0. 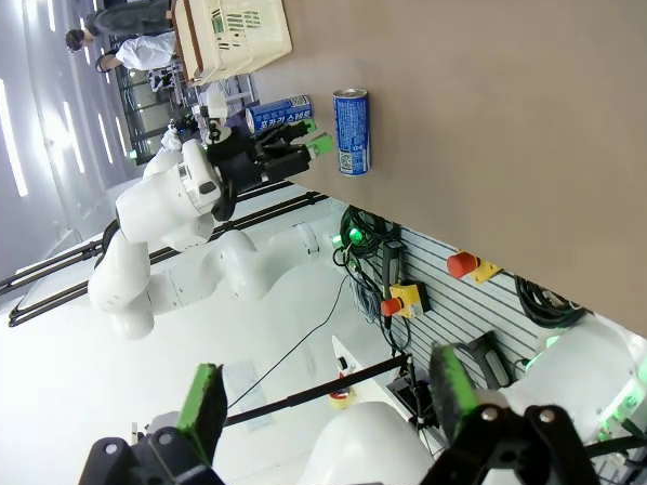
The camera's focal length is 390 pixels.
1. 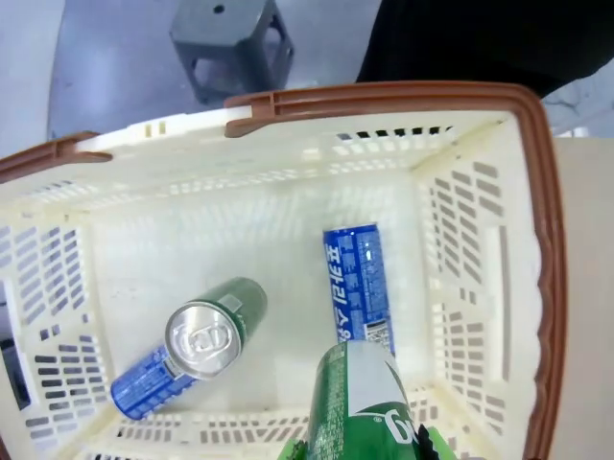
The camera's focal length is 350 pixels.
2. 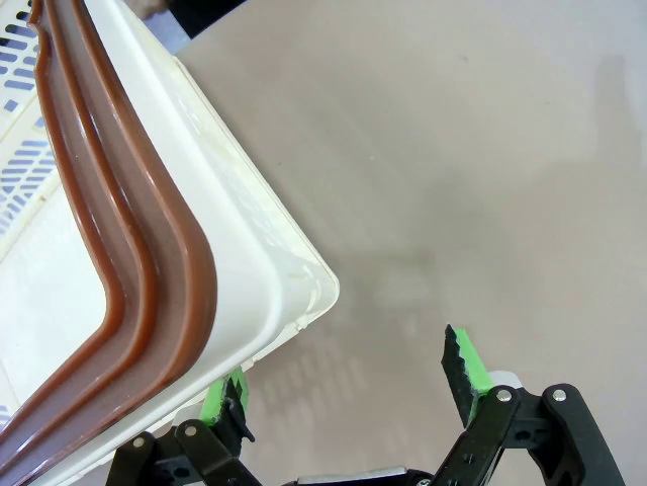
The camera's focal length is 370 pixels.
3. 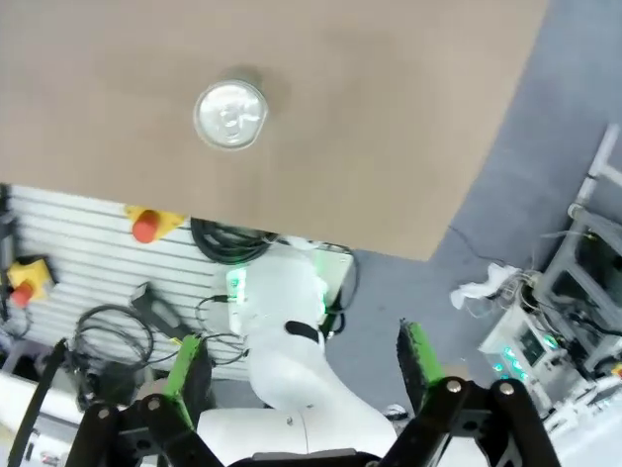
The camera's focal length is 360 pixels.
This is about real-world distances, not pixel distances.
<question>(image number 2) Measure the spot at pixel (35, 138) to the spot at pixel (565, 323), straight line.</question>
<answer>Roughly 16.9 inches</answer>
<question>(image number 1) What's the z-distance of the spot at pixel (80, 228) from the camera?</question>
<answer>Roughly 12.9 inches</answer>
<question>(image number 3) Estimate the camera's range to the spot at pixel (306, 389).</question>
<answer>Roughly 15.9 inches</answer>
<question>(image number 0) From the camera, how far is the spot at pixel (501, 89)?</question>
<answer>Roughly 13.3 inches</answer>
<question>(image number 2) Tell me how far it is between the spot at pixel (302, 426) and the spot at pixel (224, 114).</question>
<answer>Roughly 9.6 inches</answer>
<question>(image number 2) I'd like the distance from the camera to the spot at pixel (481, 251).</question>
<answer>Roughly 9.3 inches</answer>
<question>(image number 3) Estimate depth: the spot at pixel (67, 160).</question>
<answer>Roughly 14.3 inches</answer>
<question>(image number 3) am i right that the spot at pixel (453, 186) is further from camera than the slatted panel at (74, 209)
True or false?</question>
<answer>False</answer>
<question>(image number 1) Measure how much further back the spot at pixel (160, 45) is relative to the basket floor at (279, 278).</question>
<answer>Roughly 27.7 inches</answer>
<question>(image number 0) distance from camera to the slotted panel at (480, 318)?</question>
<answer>Roughly 27.9 inches</answer>
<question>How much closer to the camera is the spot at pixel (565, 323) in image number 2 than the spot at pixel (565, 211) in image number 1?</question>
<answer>6.4 inches</answer>
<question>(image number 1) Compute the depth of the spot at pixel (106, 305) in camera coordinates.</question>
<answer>Roughly 14.0 inches</answer>
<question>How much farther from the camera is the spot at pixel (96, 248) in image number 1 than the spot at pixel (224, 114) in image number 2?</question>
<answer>2.5 inches</answer>
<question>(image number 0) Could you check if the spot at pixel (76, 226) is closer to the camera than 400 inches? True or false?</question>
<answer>True</answer>
